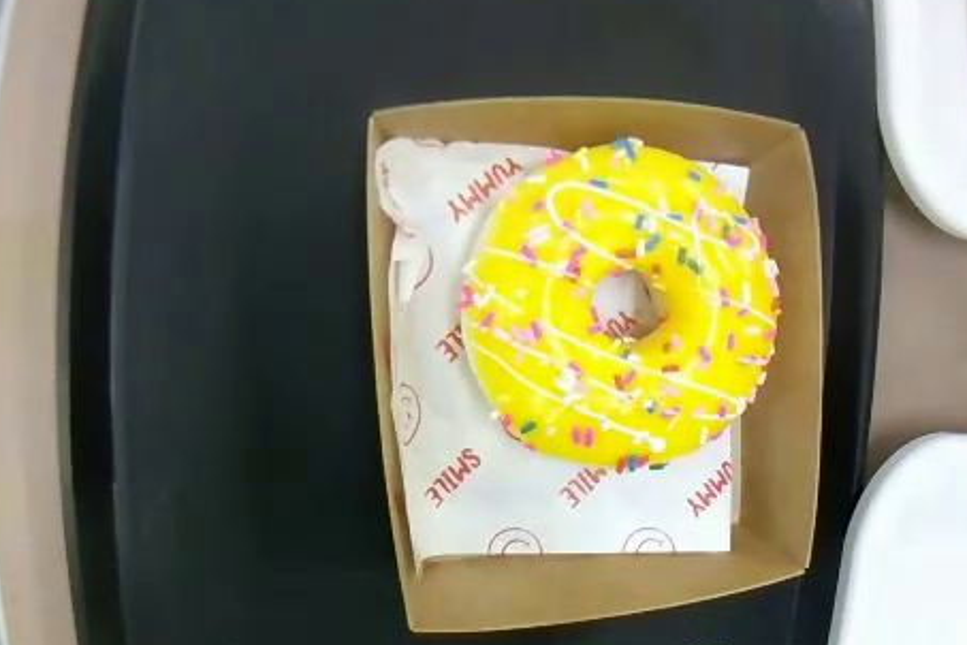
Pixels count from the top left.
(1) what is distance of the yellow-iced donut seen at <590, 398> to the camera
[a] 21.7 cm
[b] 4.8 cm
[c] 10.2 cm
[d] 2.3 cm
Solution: a
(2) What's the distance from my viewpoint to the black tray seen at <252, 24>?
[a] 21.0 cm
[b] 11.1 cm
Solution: a
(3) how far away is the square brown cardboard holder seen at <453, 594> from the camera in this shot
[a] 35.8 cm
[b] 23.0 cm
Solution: b
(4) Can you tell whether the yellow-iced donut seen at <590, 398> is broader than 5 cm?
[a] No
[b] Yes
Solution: b
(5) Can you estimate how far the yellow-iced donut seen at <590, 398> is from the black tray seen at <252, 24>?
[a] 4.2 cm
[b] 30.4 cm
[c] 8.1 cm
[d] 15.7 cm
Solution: d
